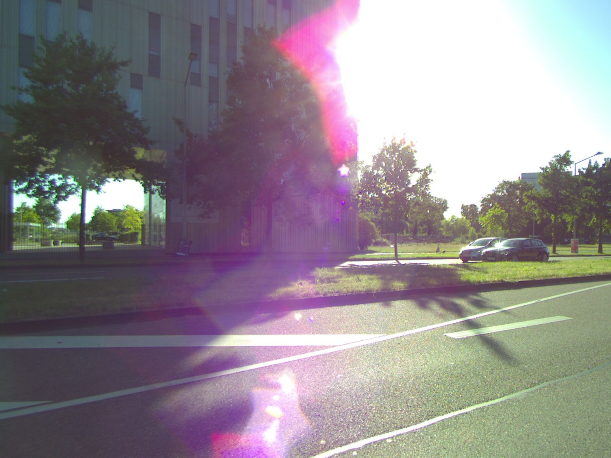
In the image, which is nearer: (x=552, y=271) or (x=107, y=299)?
(x=107, y=299)

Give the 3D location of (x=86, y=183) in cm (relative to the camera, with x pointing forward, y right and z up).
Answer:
(1891, -1035, 209)

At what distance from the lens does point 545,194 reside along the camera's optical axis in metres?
36.4

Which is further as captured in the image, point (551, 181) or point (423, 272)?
point (551, 181)

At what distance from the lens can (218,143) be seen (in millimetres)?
20613

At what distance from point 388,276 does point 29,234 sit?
40.5 feet

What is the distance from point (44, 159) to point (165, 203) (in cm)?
954

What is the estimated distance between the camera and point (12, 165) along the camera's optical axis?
58.4 ft

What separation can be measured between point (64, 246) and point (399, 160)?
78.3 ft

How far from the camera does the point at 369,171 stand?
26.5 metres

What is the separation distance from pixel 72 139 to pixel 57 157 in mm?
1398

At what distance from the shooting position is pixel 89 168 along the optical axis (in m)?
19.3

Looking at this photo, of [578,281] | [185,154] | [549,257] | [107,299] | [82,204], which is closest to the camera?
[107,299]

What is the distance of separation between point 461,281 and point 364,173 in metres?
17.8

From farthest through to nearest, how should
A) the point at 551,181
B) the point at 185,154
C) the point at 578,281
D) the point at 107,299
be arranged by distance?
the point at 551,181
the point at 185,154
the point at 578,281
the point at 107,299

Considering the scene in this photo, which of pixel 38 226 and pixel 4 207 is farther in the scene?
pixel 38 226

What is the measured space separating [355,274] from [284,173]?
18.3 m

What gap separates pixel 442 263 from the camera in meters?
14.0

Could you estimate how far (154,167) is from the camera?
2030 cm

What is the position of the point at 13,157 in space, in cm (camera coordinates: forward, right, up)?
(1808, -1301, 306)

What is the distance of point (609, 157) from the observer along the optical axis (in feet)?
134

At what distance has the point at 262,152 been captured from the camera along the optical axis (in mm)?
21897

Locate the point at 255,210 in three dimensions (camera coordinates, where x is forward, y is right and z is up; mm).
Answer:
(30563, -3912, 1380)
